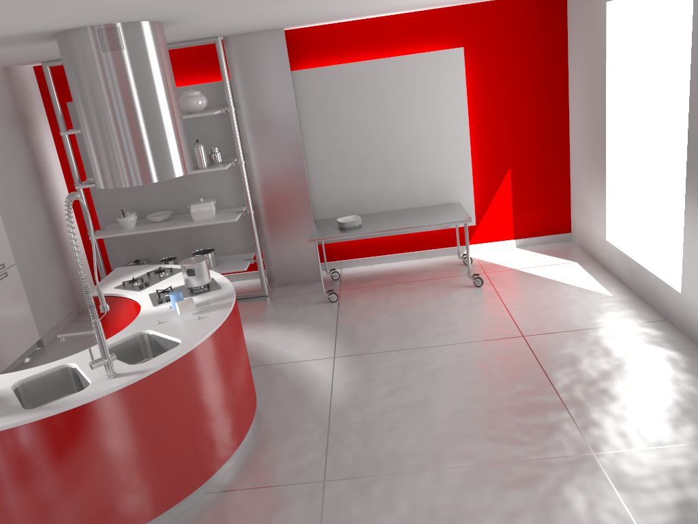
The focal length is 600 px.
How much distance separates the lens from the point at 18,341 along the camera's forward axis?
5.48 meters

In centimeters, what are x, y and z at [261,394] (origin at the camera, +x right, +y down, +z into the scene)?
(-64, 97, 443)

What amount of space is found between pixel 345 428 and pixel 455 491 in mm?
913

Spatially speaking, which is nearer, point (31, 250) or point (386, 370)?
point (386, 370)

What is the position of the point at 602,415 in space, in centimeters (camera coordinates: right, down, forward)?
(153, 92, 365)

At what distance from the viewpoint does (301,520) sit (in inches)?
123

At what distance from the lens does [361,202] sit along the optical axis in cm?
638

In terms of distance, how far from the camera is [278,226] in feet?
21.0

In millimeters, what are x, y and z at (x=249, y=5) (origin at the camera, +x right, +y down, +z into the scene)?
(-594, -1522, 3595)

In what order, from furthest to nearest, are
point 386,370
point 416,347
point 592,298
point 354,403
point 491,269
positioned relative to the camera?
point 491,269
point 592,298
point 416,347
point 386,370
point 354,403

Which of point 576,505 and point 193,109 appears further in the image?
point 193,109

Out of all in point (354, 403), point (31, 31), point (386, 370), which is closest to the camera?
point (31, 31)

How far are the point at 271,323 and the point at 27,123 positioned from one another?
3.20 m

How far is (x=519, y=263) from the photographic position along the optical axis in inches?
248

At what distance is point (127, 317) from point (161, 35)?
1934mm

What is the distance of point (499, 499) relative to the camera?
3095 mm

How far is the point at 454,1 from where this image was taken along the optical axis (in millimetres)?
5509

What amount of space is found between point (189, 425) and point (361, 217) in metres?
3.40

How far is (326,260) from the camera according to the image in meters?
6.90

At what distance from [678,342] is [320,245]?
12.3 feet

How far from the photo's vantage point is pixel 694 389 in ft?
12.4

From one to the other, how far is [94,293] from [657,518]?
374 cm

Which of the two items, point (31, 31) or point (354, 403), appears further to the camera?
point (354, 403)
